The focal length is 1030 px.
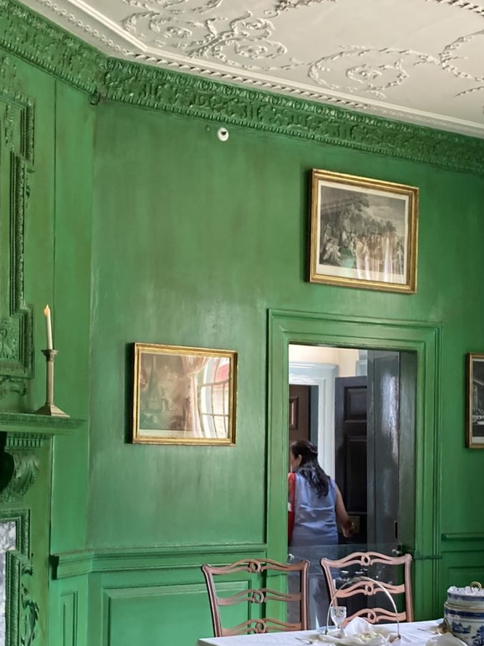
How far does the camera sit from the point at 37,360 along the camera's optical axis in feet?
15.9

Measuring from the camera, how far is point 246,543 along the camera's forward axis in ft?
18.6

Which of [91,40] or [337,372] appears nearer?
[91,40]

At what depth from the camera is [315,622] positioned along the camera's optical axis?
640 centimetres

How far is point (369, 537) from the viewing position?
260 inches

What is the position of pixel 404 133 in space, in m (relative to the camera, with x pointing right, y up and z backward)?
(1.00, 1.15, -6.44)

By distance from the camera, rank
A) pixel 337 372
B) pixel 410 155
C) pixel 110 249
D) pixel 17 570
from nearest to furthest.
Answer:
pixel 17 570
pixel 110 249
pixel 410 155
pixel 337 372

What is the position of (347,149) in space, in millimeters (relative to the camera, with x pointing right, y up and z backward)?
(635, 1025, -6293)

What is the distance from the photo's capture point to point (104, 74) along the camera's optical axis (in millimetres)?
5465

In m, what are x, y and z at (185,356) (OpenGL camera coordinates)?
(-0.30, -0.19, -5.56)

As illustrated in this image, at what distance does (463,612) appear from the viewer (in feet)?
11.1

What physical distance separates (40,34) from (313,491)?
3.31 meters

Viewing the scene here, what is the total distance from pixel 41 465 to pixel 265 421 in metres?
1.47

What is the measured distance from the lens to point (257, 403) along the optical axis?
581 centimetres

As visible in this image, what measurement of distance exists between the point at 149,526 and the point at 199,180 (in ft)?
6.23

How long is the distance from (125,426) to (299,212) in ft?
5.44

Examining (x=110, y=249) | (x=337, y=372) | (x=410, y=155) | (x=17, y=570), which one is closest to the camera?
(x=17, y=570)

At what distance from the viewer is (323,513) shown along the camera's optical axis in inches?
264

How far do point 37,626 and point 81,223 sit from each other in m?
2.00

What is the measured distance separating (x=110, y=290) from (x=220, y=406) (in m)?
0.88

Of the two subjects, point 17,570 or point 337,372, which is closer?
point 17,570

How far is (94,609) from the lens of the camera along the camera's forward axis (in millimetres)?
5204

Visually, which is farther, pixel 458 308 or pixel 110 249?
pixel 458 308
